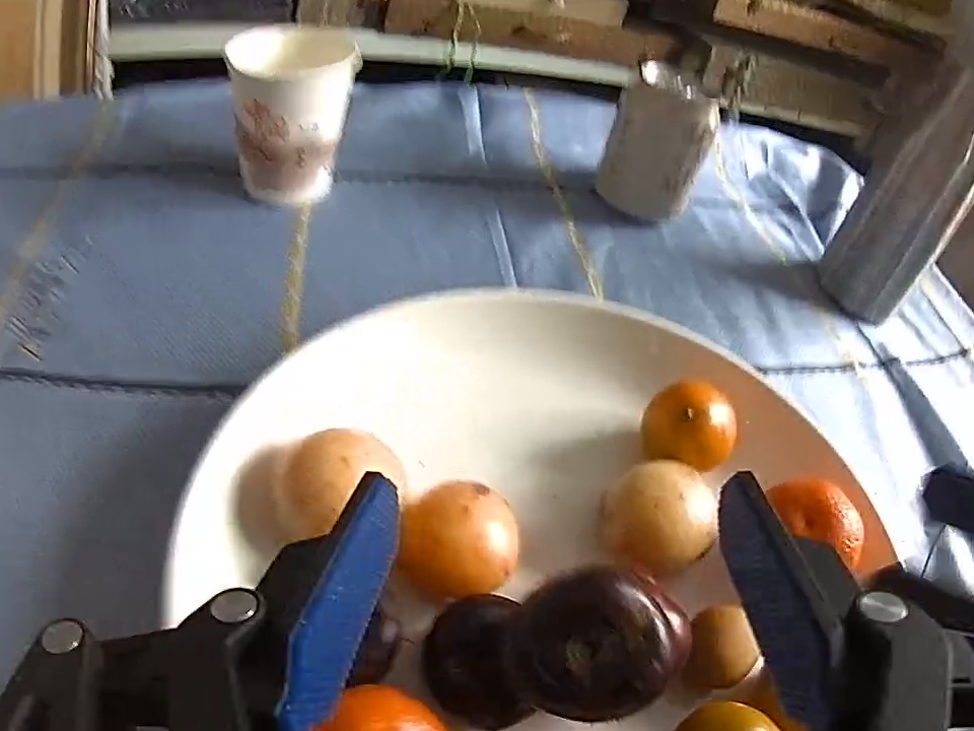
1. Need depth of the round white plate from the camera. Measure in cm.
24.8 centimetres
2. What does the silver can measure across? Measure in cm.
6.2 centimetres
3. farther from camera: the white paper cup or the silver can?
the silver can
